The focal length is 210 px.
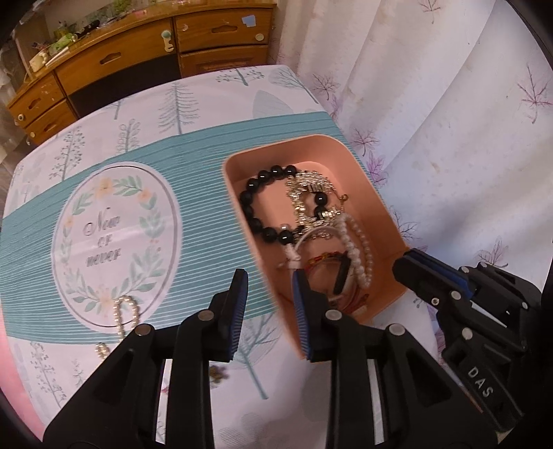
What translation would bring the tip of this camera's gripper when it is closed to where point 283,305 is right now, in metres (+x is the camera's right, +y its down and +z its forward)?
(0.012, 0.044, 0.049)

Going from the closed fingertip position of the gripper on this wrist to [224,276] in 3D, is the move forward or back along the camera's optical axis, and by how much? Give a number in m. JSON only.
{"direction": "forward", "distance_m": 0.057}

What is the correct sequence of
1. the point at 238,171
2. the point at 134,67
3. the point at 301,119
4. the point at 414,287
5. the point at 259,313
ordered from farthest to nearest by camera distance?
the point at 134,67 → the point at 301,119 → the point at 238,171 → the point at 259,313 → the point at 414,287

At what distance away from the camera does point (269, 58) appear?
0.676 metres

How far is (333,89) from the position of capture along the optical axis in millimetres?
487

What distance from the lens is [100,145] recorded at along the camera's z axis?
22.8cm

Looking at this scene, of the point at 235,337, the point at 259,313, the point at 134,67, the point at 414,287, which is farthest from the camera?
the point at 134,67

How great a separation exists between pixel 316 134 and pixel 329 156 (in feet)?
0.109

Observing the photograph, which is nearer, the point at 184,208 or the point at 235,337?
the point at 235,337

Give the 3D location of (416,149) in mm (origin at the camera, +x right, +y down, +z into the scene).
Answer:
(222, -104, 256)

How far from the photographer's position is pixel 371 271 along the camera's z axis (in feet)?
0.635

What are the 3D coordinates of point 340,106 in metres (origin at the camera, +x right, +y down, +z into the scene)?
(0.157, -0.251, 0.417)

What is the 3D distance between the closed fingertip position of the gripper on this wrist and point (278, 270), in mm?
63

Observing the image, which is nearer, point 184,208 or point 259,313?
point 259,313

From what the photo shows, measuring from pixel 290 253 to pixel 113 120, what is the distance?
1.111 feet

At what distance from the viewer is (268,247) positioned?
0.197m

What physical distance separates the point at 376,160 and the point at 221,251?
0.419 metres

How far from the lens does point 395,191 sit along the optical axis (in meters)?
0.328

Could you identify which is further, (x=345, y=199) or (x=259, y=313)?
(x=345, y=199)

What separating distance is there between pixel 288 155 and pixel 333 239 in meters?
0.098

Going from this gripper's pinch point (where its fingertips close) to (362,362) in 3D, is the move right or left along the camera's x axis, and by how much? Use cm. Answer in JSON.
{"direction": "right", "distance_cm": 2.9}

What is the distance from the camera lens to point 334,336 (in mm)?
68

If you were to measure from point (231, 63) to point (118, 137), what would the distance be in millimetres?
638

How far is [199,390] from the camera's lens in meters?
0.042

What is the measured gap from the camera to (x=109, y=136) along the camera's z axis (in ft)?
0.773

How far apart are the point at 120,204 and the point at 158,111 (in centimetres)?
15.7

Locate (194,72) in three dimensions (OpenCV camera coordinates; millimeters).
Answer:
(-292, -557, 638)
